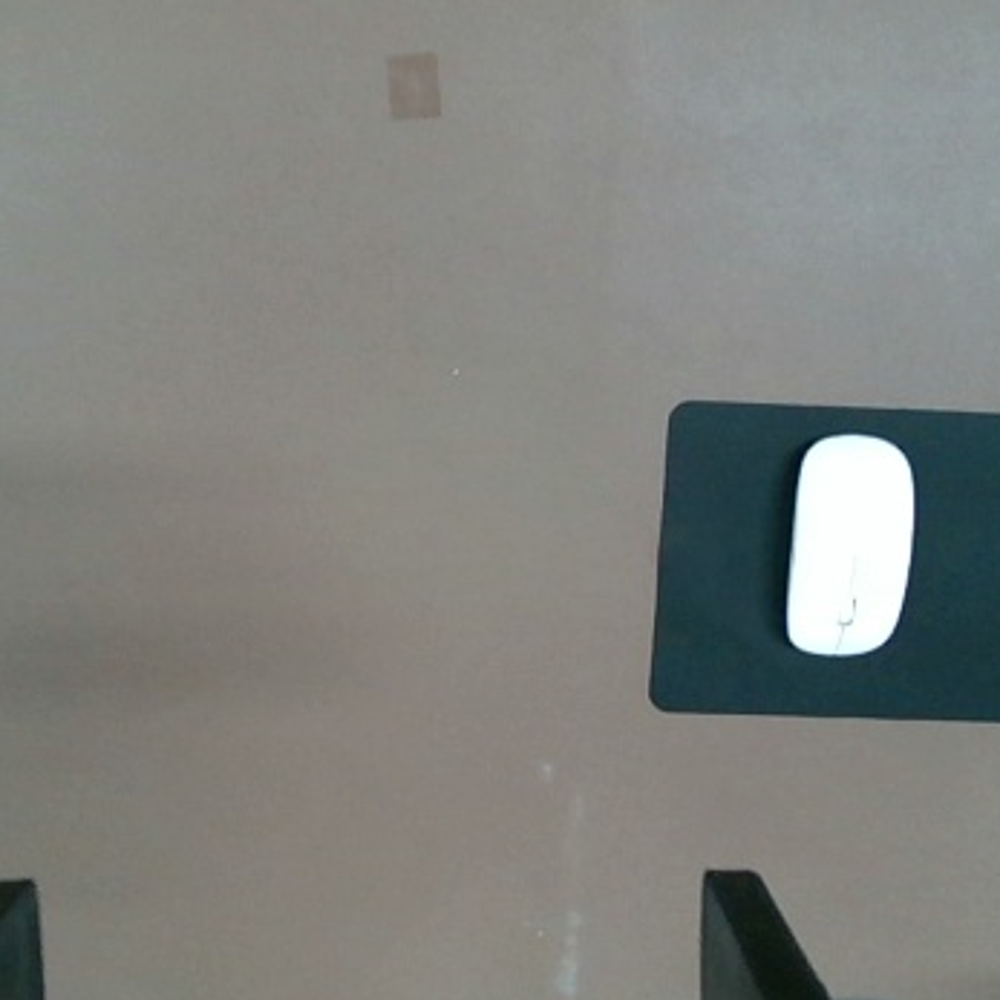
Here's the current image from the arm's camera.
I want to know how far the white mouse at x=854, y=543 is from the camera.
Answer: Somewhere near 55.3 cm.
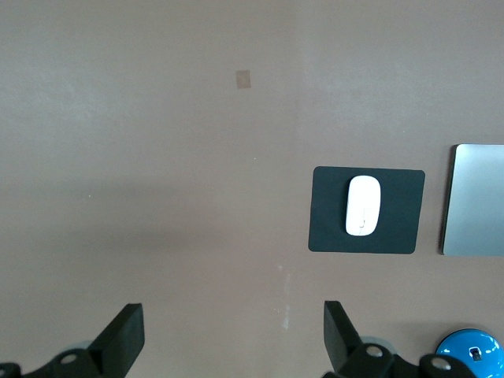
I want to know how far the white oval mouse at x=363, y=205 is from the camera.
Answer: Somewhere near 55.2 cm.
